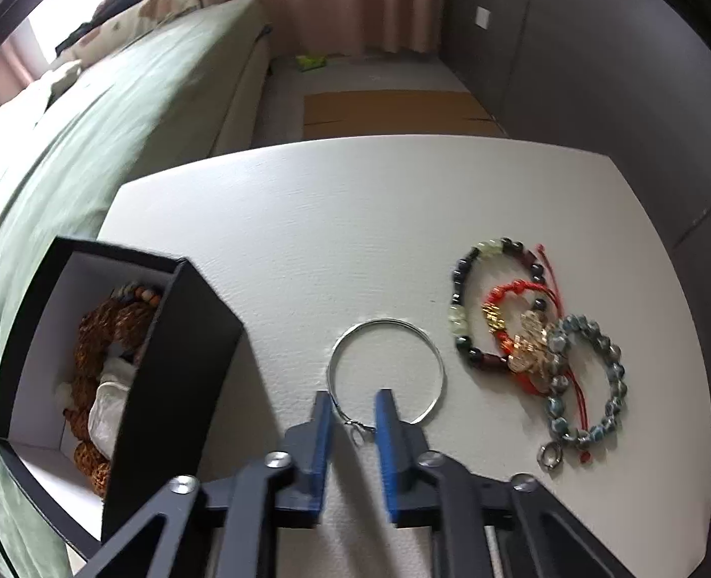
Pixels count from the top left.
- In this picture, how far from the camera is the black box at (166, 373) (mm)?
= 86
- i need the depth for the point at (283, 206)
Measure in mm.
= 172
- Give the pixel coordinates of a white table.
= (349, 222)
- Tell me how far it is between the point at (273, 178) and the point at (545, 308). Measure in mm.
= 172
